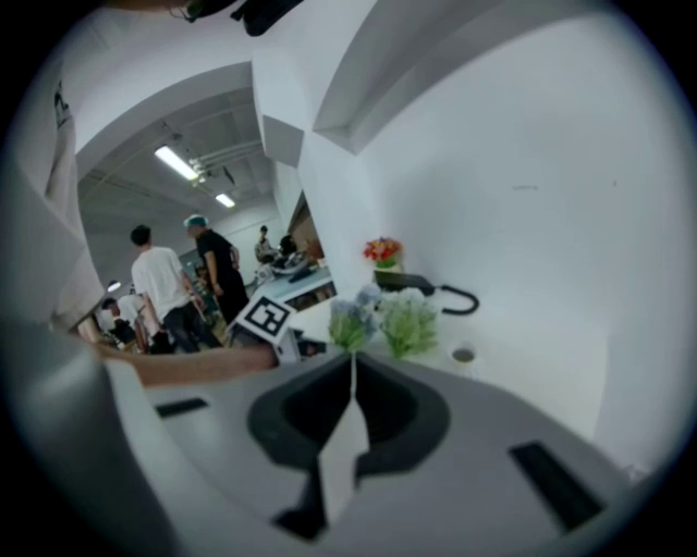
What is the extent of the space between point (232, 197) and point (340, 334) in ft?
19.87

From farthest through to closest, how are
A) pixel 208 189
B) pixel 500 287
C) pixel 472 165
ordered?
pixel 208 189 → pixel 500 287 → pixel 472 165

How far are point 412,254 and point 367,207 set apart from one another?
296mm

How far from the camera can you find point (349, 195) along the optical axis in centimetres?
66.2

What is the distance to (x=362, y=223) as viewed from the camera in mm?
705

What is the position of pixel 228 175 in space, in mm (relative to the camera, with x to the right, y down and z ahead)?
(-2684, -2162, 2741)

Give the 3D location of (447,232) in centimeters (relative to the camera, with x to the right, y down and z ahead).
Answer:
(27.1, -12.0, 41.7)

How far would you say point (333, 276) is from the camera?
40.97 inches

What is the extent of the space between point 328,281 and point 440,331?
912mm

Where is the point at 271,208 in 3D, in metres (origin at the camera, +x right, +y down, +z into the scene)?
(-2.834, -2.368, 5.256)

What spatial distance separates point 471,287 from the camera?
40.4 centimetres

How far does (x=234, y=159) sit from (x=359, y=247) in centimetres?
344.9

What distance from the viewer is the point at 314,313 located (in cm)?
61.3

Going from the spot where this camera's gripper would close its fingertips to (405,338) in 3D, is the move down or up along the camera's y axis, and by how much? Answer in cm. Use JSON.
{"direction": "down", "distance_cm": 7.9}

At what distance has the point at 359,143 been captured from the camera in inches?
22.54

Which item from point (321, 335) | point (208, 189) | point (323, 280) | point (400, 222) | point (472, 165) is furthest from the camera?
point (208, 189)

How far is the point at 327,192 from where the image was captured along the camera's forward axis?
627 millimetres

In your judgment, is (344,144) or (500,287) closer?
(500,287)

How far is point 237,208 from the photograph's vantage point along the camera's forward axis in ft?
15.82

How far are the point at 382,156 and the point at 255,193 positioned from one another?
6.09m

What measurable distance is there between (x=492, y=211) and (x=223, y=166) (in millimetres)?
4281

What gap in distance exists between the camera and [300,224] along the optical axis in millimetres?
3039

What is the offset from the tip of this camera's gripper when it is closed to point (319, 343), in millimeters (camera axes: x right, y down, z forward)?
(-43, 56, 139)

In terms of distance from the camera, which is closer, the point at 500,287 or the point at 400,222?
the point at 500,287

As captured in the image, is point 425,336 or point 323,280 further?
point 323,280

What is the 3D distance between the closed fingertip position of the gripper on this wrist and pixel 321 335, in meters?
0.41

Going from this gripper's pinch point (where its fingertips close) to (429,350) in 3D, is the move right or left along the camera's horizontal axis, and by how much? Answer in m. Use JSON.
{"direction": "right", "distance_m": 0.176}
